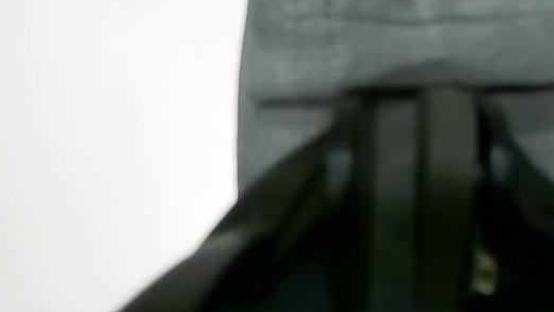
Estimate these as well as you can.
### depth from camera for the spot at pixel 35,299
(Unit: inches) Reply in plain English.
It's 5.0 inches away.

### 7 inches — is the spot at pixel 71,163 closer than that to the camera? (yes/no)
Yes

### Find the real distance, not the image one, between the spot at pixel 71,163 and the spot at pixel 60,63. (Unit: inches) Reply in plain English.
I'd say 0.8 inches.

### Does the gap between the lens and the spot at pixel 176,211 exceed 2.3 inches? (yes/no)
Yes

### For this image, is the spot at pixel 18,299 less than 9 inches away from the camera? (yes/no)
Yes

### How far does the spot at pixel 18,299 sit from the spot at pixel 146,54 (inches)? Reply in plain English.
Around 2.2 inches.

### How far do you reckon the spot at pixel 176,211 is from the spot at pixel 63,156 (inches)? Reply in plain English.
Somewhere around 1.0 inches.

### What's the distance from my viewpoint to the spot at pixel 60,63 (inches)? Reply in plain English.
The spot at pixel 60,63 sits about 5.3 inches away.

